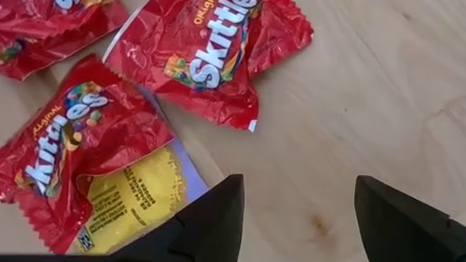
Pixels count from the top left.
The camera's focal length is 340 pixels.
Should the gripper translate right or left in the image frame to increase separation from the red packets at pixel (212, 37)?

right

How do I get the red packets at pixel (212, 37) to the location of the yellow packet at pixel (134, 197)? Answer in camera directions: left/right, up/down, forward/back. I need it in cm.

left by 4.0, down by 7.2, forward by 1.4

